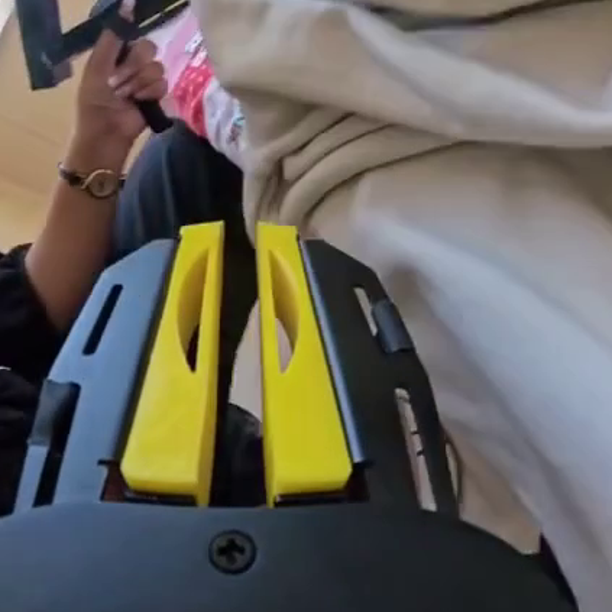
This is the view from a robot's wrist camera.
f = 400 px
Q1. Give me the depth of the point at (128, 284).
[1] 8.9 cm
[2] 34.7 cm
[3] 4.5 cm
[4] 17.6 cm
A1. 1

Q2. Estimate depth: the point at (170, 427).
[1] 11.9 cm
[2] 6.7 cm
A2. 2

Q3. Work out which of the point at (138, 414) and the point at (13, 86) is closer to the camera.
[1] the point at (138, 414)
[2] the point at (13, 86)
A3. 1

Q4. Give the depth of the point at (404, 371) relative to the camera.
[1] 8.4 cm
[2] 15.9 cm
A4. 1

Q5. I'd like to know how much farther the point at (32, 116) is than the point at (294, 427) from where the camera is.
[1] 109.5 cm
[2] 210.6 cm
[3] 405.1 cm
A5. 1

